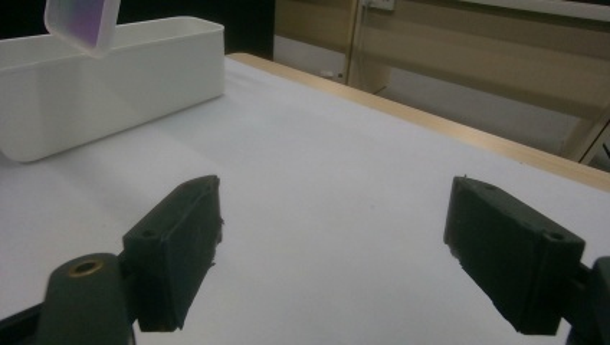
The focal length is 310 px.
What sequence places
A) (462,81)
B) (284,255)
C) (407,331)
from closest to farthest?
(407,331) → (284,255) → (462,81)

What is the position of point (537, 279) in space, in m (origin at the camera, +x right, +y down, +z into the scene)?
(0.047, 0.022, 0.062)

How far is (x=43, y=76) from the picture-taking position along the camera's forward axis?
0.931ft

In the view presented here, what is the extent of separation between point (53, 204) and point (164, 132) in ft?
0.446

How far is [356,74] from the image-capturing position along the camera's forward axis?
1.865 meters

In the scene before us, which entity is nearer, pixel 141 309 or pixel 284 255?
pixel 141 309

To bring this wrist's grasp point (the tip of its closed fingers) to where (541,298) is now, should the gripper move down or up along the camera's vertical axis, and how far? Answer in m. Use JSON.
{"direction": "down", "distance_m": 0.019}

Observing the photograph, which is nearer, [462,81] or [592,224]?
[592,224]

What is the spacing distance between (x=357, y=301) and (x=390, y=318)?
23mm

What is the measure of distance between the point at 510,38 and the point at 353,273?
1.448 metres

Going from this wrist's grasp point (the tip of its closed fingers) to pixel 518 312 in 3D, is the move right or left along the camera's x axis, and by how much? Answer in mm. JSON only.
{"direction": "right", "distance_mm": 37}

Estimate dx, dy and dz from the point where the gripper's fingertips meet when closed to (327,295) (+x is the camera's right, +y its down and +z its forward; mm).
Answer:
(7, 78, 101)

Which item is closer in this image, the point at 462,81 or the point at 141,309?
the point at 141,309

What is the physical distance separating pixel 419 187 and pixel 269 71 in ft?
1.379

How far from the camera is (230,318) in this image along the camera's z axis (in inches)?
7.79

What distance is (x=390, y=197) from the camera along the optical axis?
0.298 m

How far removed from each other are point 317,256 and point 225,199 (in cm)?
10.3

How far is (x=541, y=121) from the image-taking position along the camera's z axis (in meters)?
1.906

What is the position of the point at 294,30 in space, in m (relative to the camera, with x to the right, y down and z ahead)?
(-0.065, -0.883, 1.949)

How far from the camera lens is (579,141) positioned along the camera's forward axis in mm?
1368

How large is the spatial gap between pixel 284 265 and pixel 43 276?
0.544ft

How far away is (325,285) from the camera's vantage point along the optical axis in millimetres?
220

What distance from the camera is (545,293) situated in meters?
0.062

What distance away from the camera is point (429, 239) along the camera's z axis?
0.849ft

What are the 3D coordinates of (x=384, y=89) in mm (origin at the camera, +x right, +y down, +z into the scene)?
(567, -581, 2208)

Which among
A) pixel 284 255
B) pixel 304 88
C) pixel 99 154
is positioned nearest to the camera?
pixel 284 255

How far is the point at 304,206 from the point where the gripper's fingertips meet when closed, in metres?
0.172
